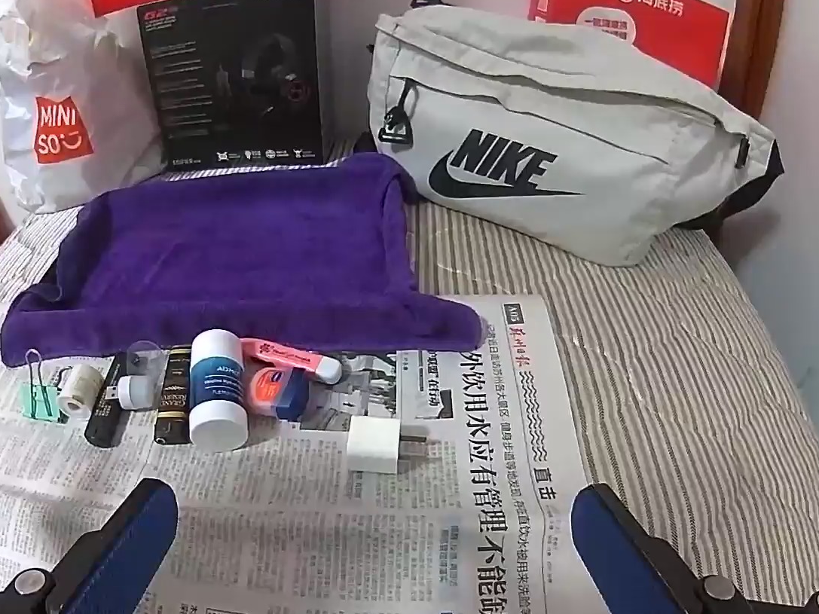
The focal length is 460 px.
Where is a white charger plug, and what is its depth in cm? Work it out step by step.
Location: (376, 446)
Edges: (370, 472), (375, 417)
Span in pixels = √((375 - 370)² + (472 - 417)²) = 55 px
True span ≈ 3.1 cm
Distance = focal length × true span / span in pixels = 460 × 3.1 / 55 = 25.9 cm
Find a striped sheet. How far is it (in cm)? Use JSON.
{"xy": [706, 352], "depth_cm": 32.4}
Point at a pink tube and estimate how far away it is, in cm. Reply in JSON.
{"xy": [291, 359], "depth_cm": 30.9}
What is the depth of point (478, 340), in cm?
32.1
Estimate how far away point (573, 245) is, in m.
0.396
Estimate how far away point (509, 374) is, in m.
0.306
